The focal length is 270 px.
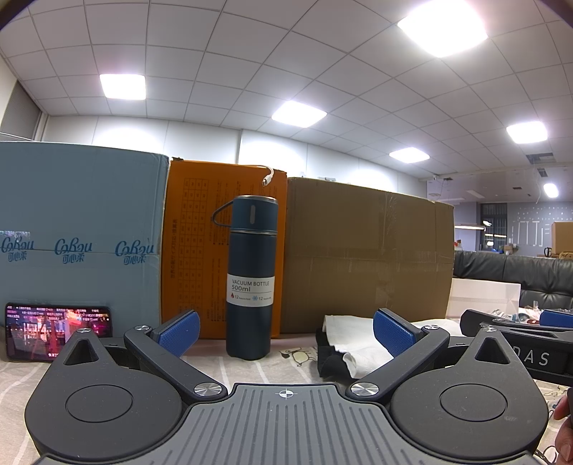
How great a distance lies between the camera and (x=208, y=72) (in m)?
2.275

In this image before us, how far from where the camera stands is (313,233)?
456 mm

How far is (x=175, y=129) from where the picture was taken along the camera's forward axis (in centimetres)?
340.5

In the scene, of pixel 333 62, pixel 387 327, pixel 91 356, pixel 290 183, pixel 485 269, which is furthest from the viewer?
pixel 333 62

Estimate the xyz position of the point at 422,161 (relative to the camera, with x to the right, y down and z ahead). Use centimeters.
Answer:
(253.3, -161.6, 444.1)

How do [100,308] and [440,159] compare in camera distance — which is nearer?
[100,308]

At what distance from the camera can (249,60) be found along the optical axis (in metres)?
2.105

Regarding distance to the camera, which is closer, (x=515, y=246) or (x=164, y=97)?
(x=164, y=97)

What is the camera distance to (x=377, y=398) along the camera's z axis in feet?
0.204

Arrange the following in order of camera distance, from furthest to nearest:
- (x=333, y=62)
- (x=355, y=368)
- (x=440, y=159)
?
(x=440, y=159), (x=333, y=62), (x=355, y=368)

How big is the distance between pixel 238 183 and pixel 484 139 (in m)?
4.152

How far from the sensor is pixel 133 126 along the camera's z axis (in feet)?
10.205

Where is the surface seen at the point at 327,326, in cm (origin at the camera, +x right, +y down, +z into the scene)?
(6.1, 12.8, 41.4)

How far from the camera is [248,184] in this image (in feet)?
1.340

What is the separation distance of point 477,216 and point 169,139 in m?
6.771

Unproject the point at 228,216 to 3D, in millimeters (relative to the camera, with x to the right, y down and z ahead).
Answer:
(-91, -45, 396)

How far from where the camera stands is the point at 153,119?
324.4 centimetres

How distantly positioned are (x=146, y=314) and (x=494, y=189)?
670.9cm

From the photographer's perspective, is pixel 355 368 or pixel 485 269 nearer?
pixel 355 368

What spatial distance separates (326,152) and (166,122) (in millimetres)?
2721

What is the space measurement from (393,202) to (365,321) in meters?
0.243

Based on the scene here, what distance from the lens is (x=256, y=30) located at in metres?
1.669

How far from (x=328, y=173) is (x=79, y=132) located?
4136mm
